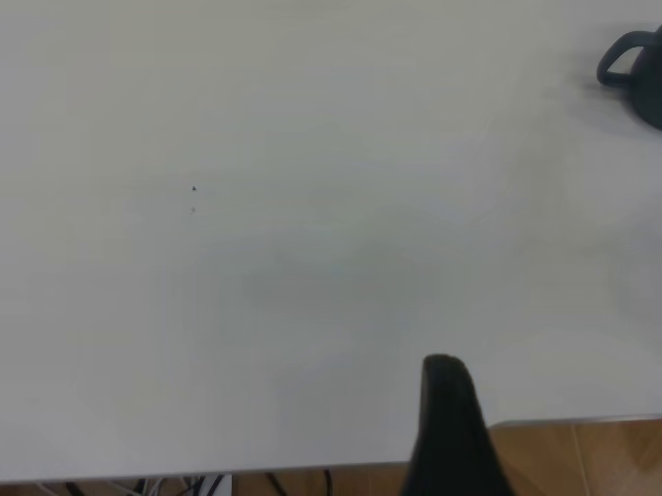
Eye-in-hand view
So how far is the point at (506,281) from the point at (552,105) in millimeters? A rough figure will do.
184
Tell me the distance between the camera and the point at (506,281). Answer in millimeters. A rough figure will do.
512
How far back from the lens is the point at (640,212) in millimeters? A rough figure will do.
538
Range to the point at (54,373) in millimeters? A rough figure will do.
482
What's the range from the camera to the point at (116,71) in millimeters? A rough figure will do.
602
depth of the point at (354,146)
Answer in millimeters. A rough figure will do.
567
Guess how far the point at (552,105) is from the lens. Answer in millimeters. A rough figure will do.
584
